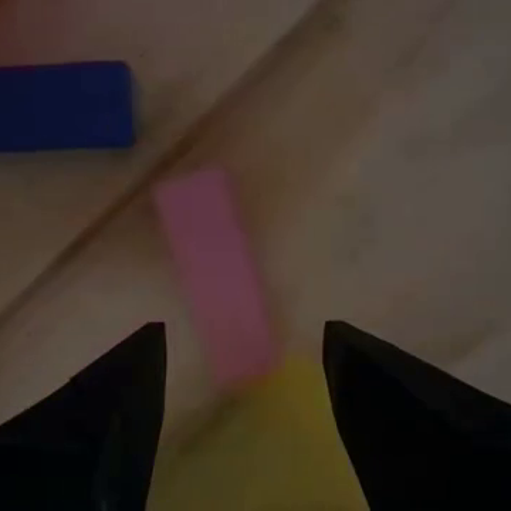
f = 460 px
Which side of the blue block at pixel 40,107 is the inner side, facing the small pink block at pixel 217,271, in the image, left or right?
Right.

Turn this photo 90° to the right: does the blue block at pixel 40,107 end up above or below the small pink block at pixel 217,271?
Above.

